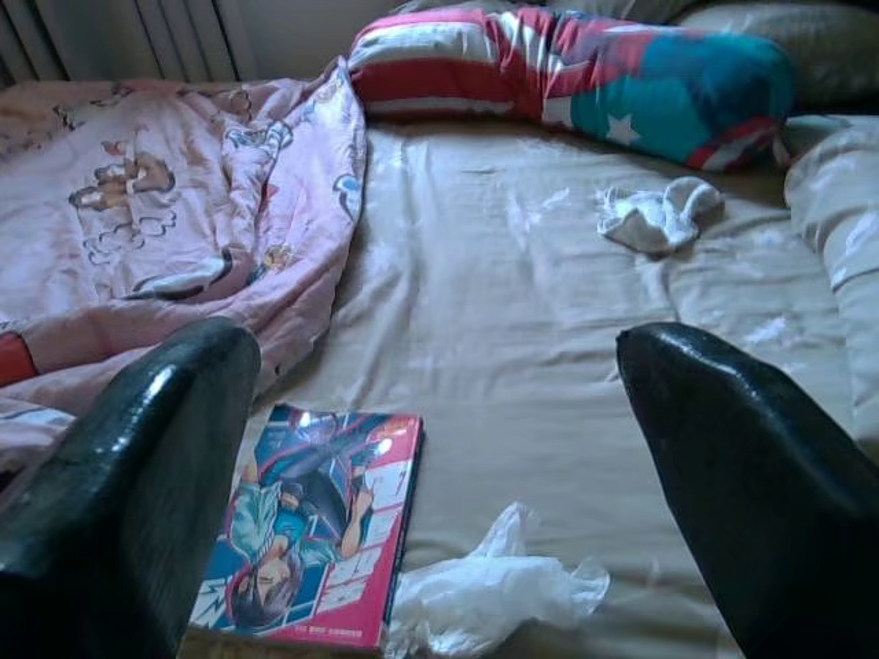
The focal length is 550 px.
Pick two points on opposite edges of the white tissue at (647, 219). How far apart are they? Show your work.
Physical size ≈ 18.0 cm
Edges: (597, 227), (711, 209)
Size in pixels = √((711 − 597)² + (227 − 209)²) = 115 px
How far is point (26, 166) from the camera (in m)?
1.006
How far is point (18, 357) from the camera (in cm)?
54.5
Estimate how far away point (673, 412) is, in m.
0.086
